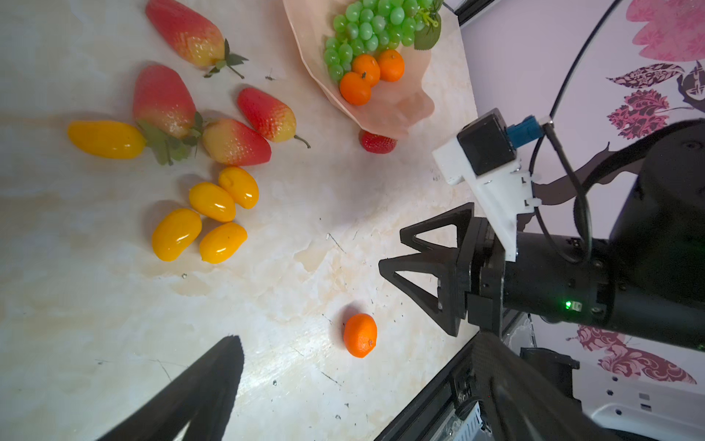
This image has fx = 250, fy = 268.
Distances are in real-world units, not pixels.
The segment joining the point at 199,304 and the point at 475,422 has a length of 44 cm.
Comparing the point at 585,270 with the point at 550,369, the nearer to the camera is the point at 585,270.
The range from the camera to the point at 569,199 is 59 cm.
